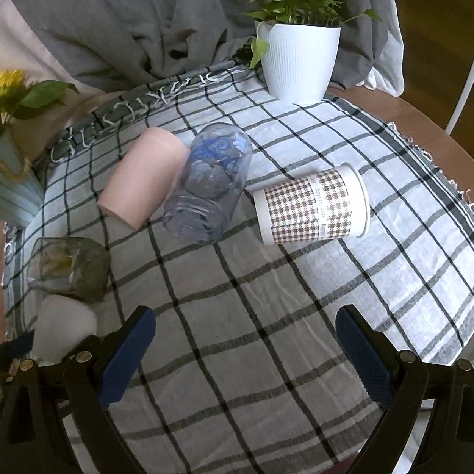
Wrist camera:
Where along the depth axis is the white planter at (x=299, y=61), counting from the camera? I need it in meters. 0.269m
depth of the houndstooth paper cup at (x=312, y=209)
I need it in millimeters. 181mm
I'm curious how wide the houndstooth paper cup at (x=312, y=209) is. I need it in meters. 0.059m
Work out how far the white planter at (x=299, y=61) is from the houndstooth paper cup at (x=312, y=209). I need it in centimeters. 26.4cm
